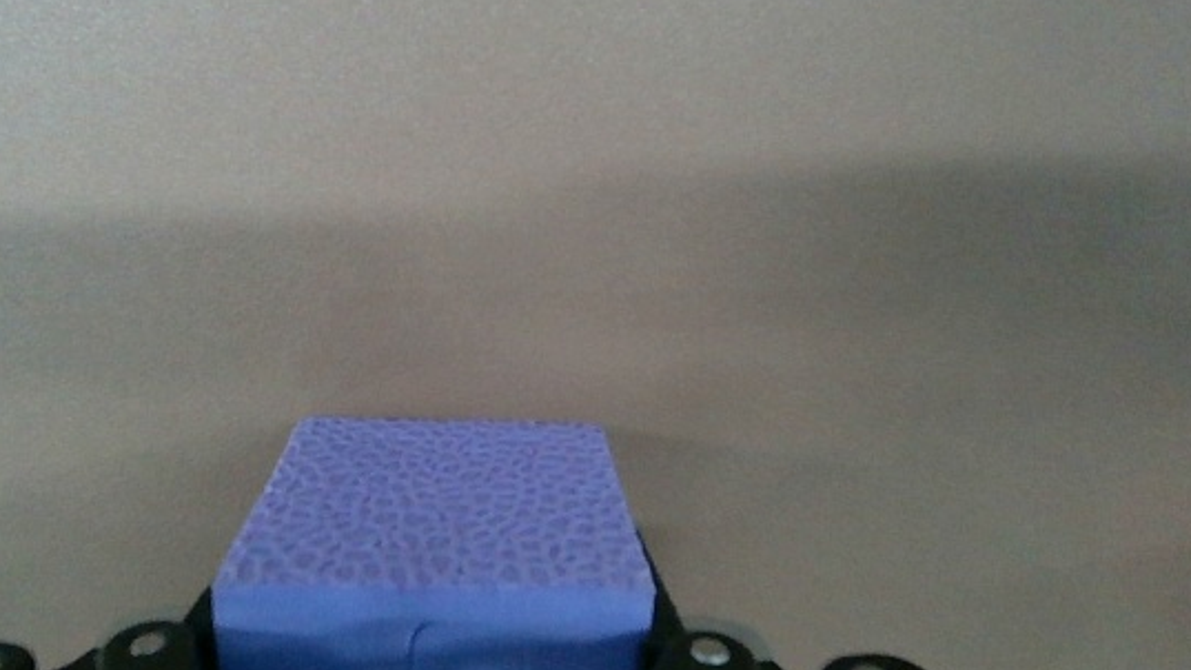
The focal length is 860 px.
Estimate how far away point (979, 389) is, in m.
0.165
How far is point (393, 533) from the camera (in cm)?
12.5
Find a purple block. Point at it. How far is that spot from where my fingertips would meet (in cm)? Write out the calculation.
Where the fingertips would meet: at (447, 592), depth ≈ 16.4 cm
Purple block: at (433, 589), depth ≈ 11.1 cm
Forward = object depth - fingertip depth = 11.1 - 16.4 = -5.3 cm
Right of the fingertips ≈ 0.1 cm
Down from the fingertips ≈ -2.0 cm
Total distance = sqrt(forward^2 + right^2 + down^2) = sqrt((-5.3)^2 + 0.1^2 + (-2.0)^2) = 5.7 cm
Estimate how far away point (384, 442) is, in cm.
15.5
